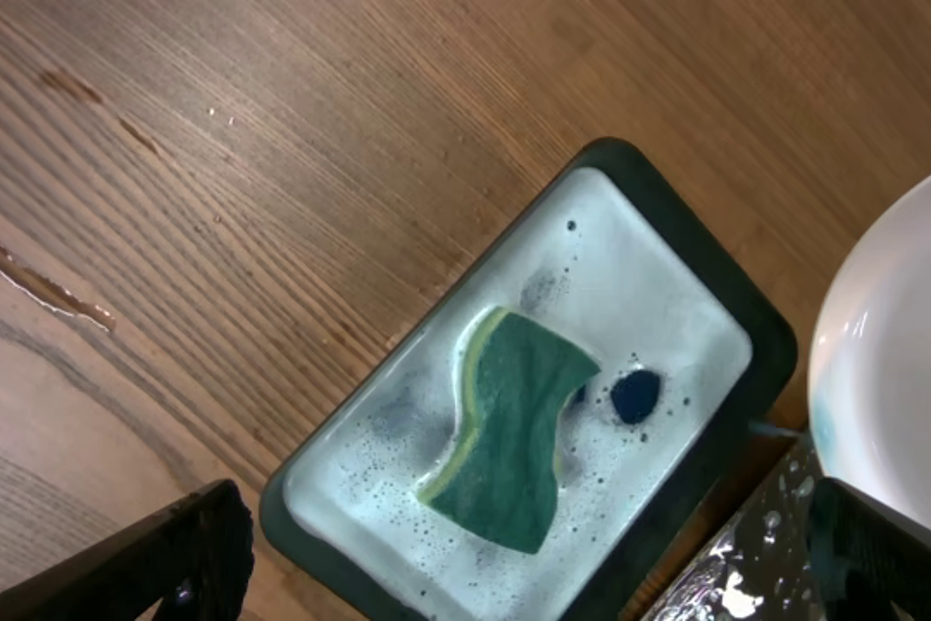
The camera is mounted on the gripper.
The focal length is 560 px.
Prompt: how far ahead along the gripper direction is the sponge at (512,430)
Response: 16.2 cm

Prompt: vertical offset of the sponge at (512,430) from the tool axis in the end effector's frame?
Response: down 11.0 cm

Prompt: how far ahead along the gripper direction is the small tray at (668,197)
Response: 27.8 cm

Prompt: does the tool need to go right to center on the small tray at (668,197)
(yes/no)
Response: yes

